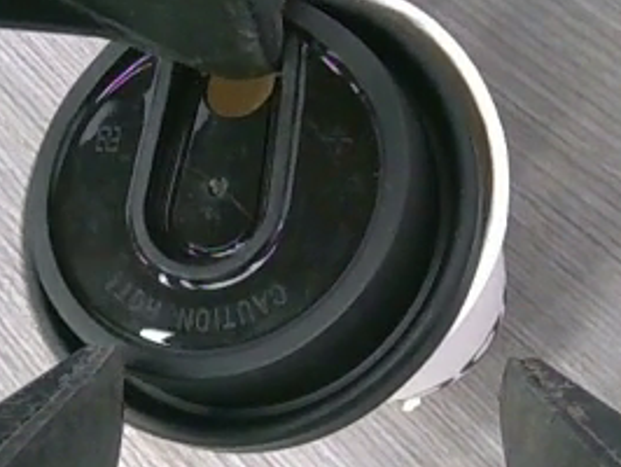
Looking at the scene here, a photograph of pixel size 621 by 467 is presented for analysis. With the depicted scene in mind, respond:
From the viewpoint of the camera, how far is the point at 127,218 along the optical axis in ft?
0.54

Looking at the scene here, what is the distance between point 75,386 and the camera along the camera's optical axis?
0.12 m

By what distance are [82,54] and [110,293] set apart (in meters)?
0.20

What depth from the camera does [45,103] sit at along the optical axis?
0.34 m

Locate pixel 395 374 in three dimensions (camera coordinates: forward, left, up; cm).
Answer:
(15.2, -1.4, -2.4)

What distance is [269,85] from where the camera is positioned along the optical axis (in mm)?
161

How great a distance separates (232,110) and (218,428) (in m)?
0.06

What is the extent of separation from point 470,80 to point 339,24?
0.03 meters

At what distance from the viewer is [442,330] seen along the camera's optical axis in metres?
0.15

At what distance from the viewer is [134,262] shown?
0.528 feet

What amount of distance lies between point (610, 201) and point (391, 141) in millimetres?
136

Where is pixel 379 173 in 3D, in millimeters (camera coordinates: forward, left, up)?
(152, -11, 10)

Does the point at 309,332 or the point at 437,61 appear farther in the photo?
the point at 437,61

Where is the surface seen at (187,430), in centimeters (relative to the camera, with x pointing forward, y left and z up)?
(15.7, 2.1, -3.4)

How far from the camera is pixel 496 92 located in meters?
0.28

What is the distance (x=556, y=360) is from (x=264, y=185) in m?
0.14

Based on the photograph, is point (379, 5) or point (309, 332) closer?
point (309, 332)

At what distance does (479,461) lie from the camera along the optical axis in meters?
0.26

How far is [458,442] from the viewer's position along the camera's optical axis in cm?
26.1

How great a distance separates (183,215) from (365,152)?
1.37 inches
